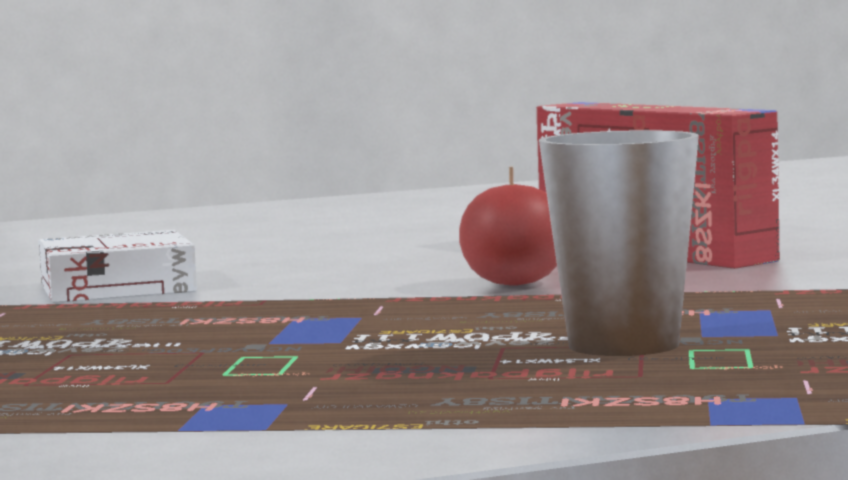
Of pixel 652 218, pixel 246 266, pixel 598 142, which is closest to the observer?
pixel 652 218

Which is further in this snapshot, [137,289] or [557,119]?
[557,119]

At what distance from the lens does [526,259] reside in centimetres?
109.9

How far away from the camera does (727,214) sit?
1154mm

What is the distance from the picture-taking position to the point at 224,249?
132.4cm

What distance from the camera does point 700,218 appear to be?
117.2 cm

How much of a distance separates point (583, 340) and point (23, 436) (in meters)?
0.26

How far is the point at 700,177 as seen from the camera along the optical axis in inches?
45.99

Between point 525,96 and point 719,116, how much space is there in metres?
2.39

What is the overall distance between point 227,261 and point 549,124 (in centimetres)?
22.0

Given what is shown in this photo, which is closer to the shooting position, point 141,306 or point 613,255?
point 613,255

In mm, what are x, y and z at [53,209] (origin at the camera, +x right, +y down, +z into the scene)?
(-608, -50, 3306)

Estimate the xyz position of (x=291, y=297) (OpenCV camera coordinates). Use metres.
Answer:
(-0.073, 0.032, 1.114)

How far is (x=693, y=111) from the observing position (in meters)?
1.18

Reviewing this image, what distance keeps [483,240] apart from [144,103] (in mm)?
2295

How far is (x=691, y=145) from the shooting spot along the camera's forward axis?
2.961 feet

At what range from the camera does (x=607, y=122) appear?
4.026 ft
